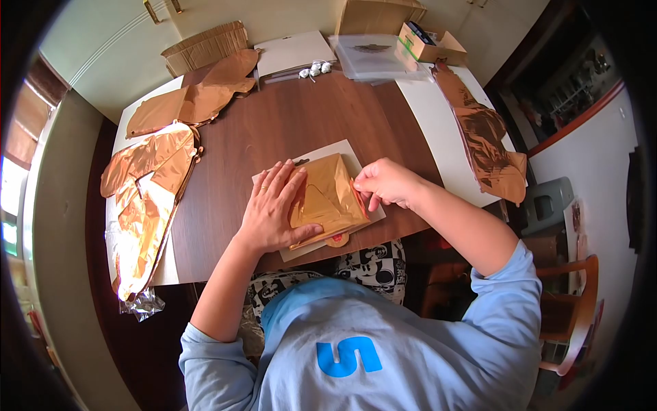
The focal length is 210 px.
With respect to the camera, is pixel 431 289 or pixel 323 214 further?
pixel 431 289

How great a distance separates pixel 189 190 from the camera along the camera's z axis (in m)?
0.361

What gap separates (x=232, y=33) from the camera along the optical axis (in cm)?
39.2

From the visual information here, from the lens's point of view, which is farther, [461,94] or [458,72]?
[458,72]

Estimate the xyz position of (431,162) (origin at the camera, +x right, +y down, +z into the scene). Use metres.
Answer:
(0.223, -0.075, 0.389)

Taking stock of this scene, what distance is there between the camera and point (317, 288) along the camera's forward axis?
464mm

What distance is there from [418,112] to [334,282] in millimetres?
444

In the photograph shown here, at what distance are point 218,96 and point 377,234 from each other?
45.6cm

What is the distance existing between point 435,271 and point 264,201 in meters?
0.671

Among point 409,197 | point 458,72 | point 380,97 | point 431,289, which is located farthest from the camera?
point 431,289

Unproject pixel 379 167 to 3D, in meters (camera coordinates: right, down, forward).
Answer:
(0.086, -0.048, 0.313)

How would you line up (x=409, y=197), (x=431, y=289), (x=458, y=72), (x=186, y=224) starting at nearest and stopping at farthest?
(x=409, y=197) < (x=186, y=224) < (x=458, y=72) < (x=431, y=289)

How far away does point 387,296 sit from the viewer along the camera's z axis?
1.479ft

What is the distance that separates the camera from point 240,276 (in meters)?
0.271

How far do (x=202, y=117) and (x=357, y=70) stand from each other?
38.0cm

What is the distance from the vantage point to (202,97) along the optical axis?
0.405 meters

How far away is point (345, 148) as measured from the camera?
38.1 centimetres

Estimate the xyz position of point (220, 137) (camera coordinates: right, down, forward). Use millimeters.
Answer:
(-216, -129, 389)

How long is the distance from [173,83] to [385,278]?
80.9 centimetres

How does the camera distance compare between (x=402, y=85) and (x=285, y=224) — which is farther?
(x=402, y=85)

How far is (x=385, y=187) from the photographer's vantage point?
28.9 centimetres

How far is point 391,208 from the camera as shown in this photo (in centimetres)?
36.4

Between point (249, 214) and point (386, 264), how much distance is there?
33.5 centimetres
